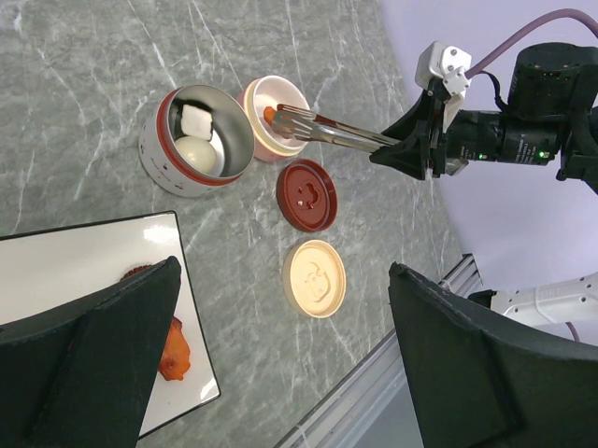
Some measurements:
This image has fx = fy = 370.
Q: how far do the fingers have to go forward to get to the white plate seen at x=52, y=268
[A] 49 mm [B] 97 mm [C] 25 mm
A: [B] 97 mm
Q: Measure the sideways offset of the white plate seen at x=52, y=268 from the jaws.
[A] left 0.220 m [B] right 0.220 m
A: [A] left 0.220 m
